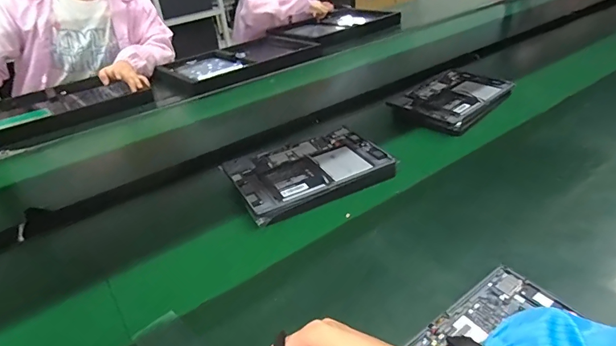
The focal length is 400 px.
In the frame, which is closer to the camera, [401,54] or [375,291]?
[375,291]

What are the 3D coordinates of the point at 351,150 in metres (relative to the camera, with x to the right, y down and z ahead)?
(0.078, -0.040, 0.714)

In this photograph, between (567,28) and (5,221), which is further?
(567,28)

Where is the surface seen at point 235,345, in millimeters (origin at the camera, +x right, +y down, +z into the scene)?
(-76, 182, 424)

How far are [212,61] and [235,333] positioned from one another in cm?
103.1

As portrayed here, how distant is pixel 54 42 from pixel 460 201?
3.881 feet

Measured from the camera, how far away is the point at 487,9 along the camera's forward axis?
149.9 centimetres

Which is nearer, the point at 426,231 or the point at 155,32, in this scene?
the point at 426,231

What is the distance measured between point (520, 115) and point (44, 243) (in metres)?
0.972

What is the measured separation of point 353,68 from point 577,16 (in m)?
0.715

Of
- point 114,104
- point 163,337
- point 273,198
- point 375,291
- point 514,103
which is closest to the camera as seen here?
point 163,337

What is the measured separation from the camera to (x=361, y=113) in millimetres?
875

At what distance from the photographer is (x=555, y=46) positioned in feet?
4.322

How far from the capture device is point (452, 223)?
1.866ft

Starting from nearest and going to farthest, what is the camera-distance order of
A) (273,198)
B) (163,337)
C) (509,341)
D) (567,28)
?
(509,341) < (163,337) < (273,198) < (567,28)

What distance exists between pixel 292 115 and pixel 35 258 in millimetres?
1097

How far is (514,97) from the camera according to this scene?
0.897 metres

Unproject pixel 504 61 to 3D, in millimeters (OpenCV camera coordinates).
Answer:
(679, -384, 1381)

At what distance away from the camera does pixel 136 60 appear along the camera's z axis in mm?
1157

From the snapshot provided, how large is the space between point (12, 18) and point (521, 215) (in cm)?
132.0

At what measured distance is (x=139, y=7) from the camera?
4.180 feet

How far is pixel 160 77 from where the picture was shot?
121.2cm

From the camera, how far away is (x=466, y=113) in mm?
793
